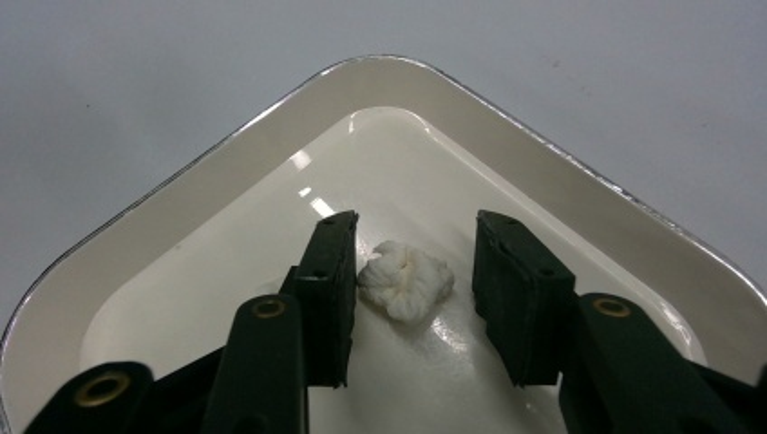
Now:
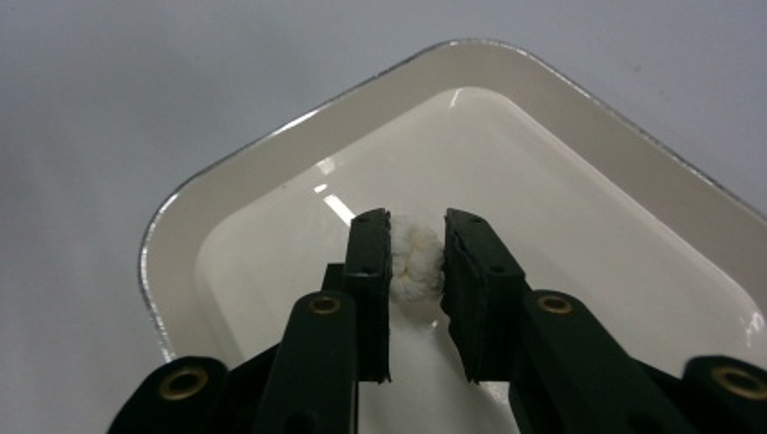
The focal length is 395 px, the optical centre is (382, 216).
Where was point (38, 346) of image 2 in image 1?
out of view
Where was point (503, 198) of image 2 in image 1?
[417, 225]
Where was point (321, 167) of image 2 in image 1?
[228, 212]
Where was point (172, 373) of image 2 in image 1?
on the gripper
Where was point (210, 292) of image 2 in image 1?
hidden
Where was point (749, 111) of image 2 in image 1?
[670, 99]
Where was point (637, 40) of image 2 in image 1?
[556, 32]
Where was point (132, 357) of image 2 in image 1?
out of view
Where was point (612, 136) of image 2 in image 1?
[521, 148]
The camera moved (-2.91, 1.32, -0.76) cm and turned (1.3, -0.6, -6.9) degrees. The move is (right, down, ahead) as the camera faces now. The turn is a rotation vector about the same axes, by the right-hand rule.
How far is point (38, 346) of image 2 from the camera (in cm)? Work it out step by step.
Match in image 1: out of view, so can't triangulate
Depth ~ 12.0 cm
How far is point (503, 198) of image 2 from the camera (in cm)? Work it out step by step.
Match in image 1: (417, 225)
Lens distortion: small
With the camera's turn undone = (417, 225) rotated by (-1.3, 0.6, 6.9) degrees = (419, 238)
Parallax in x = 419 - 503 = -84 px
Pixels from centre = 419 - 382 = 37 px
Depth = (focal length * move right - pixels from centre * move ahead) / parallax = (395 * (-2.91) - 37 * (-0.76)) / (-84) = (-1149.45 - (-28.12)) / (-84) = -1121.33 / (-84) = 13.3 cm
